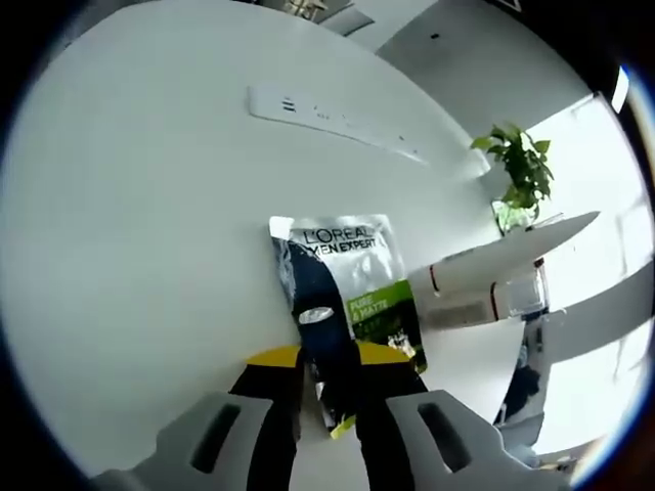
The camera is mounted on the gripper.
Tell me the distance between the camera and the spot at pixel (471, 251). Tell me briefly.
Answer: Around 14.4cm.
Between the spot at pixel (148, 275) and the spot at pixel (381, 281), what's the distance? Tell me briefly.
Answer: I get 16.3cm.
Determine whether the spot at pixel (381, 281) is positioned farther from the camera than the spot at pixel (148, 275). Return a boolean.
Answer: True
Which is further into the scene, the spot at pixel (156, 198) or the spot at pixel (296, 118)? Tell me briefly.
Answer: The spot at pixel (296, 118), I'd say.
